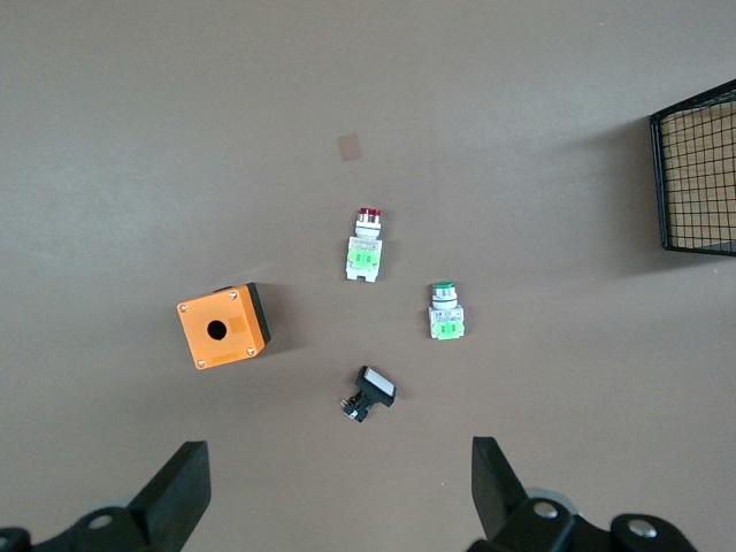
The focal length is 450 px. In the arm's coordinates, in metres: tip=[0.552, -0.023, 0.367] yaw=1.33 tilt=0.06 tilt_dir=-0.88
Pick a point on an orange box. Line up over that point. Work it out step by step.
Orange box: pixel (225, 328)
Going straight down, the gripper lands at: (375, 289)
Error right in the picture ≈ -0.169 m
Error up in the picture ≈ -0.034 m
Picture right, in the arm's axes = (cos(yaw), sin(yaw)) = (cos(1.33), sin(1.33)) = (0.238, 0.971)
Picture up, in the arm's axes = (-sin(yaw), cos(yaw)) = (-0.971, 0.238)
Move = error right · picture right + error up · picture up = -0.169 · (0.238, 0.971) + (-0.034) · (-0.971, 0.238) = (-0.007, -0.172) m
Target = tip + move = (0.552, -0.023) + (-0.007, -0.172) = (0.545, -0.195) m
Length of the move = √((-0.007)² + (-0.172)²) = 0.172 m
Lined up to begin with (within 0.02 m)? 0.172 ≥ 0.02, so no
